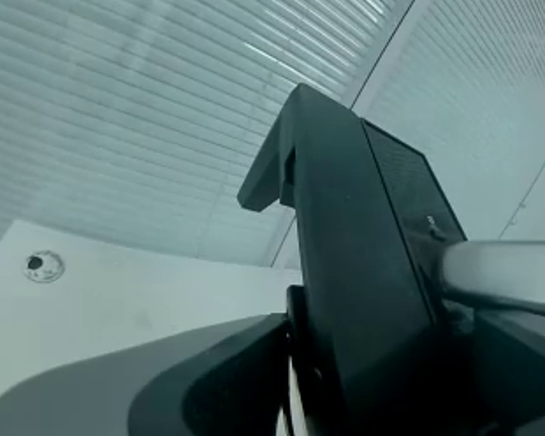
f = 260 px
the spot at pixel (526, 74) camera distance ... 53 centimeters
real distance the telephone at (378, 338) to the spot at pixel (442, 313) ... 3 centimeters
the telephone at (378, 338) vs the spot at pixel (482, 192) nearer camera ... the telephone at (378, 338)
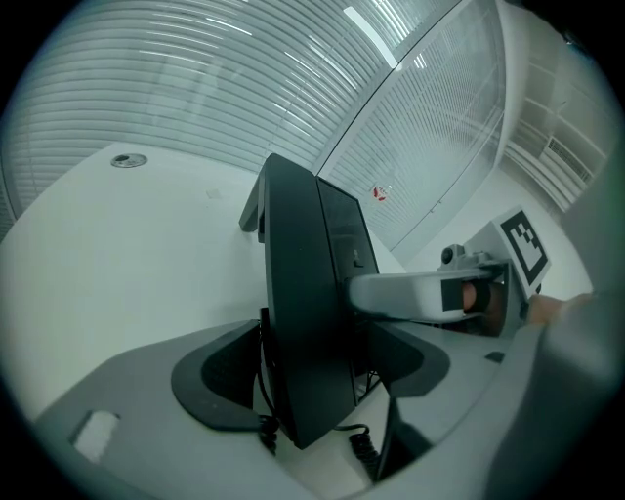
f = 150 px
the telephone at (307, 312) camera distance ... 9 centimeters
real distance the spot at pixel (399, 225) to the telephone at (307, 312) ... 111 centimeters
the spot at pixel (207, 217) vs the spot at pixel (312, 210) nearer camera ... the spot at pixel (312, 210)
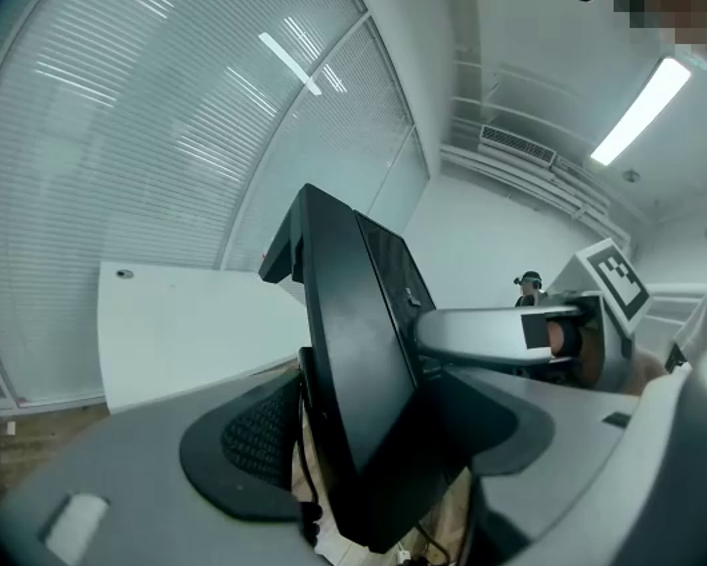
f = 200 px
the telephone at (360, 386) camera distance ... 7 centimeters
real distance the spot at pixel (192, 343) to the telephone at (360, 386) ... 61 centimeters
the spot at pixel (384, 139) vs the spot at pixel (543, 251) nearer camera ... the spot at pixel (384, 139)
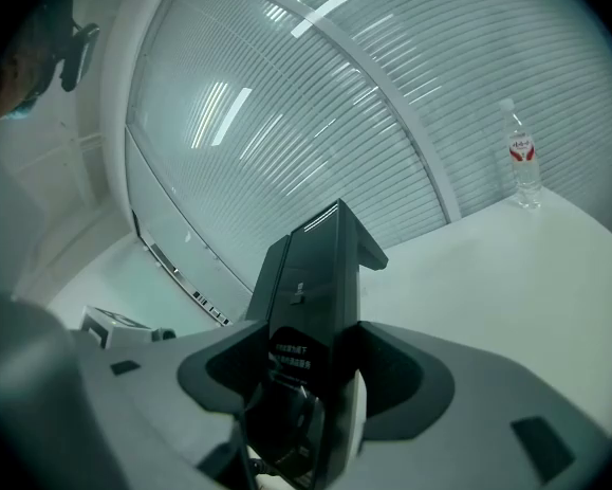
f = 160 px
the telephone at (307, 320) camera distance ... 10 centimeters
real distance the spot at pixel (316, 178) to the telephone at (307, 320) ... 46 centimeters
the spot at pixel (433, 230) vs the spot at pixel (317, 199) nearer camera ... the spot at pixel (433, 230)
